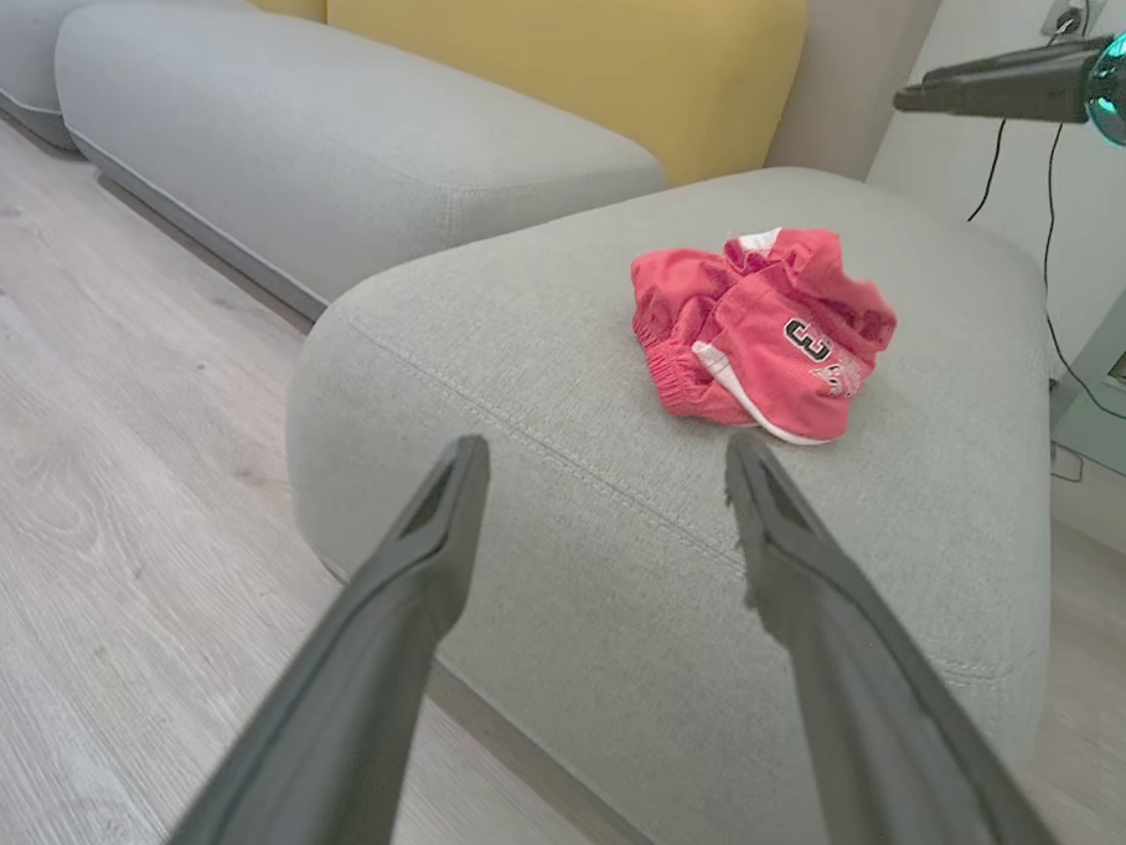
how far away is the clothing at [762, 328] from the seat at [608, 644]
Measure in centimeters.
Somewhere around 21.1 centimetres.
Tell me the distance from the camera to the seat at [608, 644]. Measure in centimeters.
Roughly 35.8 centimetres.
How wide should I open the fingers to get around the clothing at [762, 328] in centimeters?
Maybe 17.6 centimetres.
